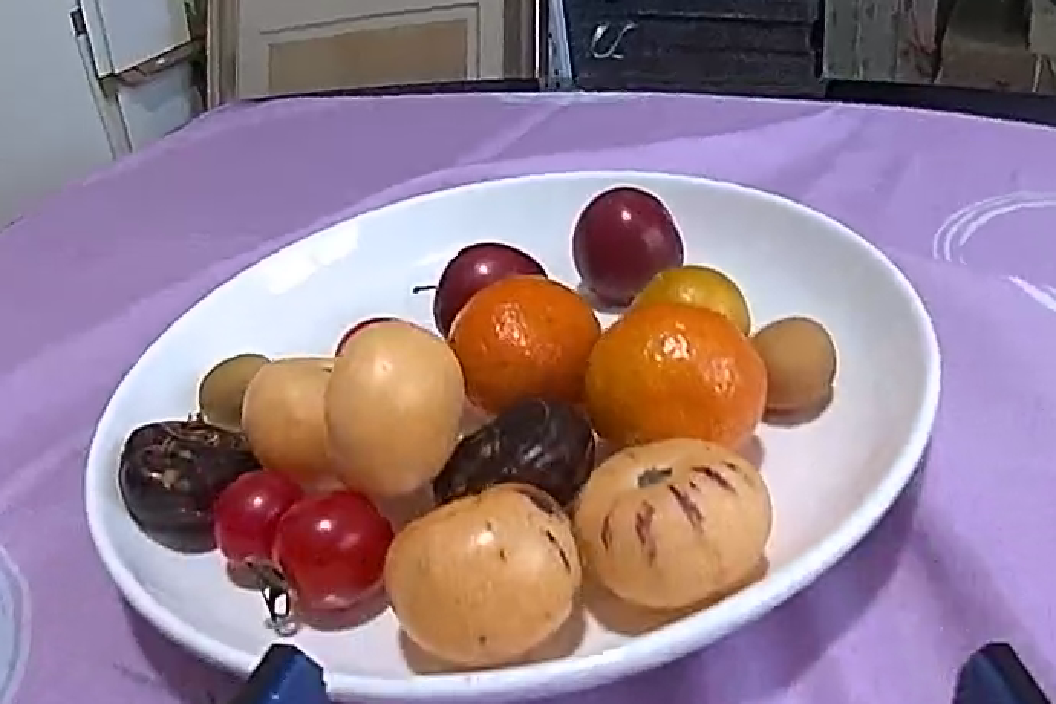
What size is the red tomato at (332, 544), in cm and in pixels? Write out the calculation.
Real span ≈ 2.8 cm
Edges: (306, 499), (363, 597)
Apparent span = sqrt((363 - 306)^2 + (597 - 499)^2) = 113 px
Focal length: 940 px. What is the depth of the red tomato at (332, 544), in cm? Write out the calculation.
Distance = focal length * real span / apparent span = 940 * 2.8 / 113 = 23.3 cm
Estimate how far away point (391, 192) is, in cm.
49.1
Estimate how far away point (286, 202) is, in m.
0.504
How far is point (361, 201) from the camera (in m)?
0.488
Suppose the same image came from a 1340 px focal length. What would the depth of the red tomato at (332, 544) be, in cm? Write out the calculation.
Distance = focal length * real span / apparent span = 1340 * 2.8 / 113 = 33.2 cm
